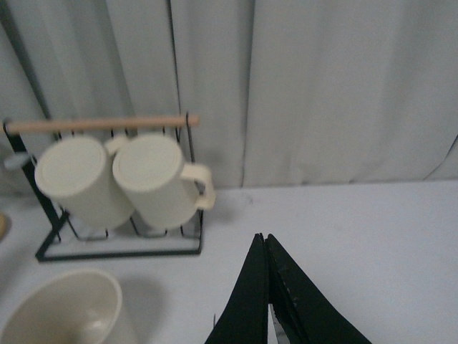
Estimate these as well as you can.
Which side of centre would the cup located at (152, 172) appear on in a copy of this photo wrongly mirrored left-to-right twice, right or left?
left
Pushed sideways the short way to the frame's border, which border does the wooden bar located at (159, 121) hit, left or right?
left
